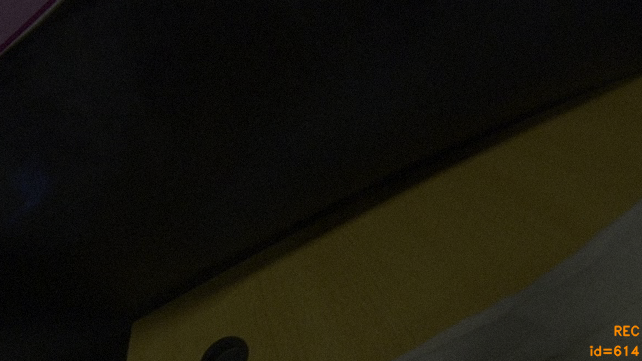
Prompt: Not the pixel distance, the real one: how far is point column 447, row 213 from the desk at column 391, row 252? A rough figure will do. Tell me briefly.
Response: Roughly 75mm in a straight line.

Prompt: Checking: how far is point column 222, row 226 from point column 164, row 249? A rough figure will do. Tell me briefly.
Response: Best guess: 65mm.

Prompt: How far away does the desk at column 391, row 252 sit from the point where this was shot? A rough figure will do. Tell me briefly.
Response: About 312mm.

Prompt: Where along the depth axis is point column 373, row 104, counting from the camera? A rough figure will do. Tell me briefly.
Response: That's 332mm.

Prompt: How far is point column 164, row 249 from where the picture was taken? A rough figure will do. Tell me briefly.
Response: The camera is 318mm from point column 164, row 249.

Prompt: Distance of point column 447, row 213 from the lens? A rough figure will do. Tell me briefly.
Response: Estimated at 332mm.

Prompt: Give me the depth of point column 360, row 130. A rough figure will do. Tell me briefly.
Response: Maybe 340mm.

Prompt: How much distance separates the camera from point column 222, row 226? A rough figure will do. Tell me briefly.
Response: The camera is 334mm from point column 222, row 226.

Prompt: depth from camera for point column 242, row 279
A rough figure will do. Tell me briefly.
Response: Depth: 343mm.

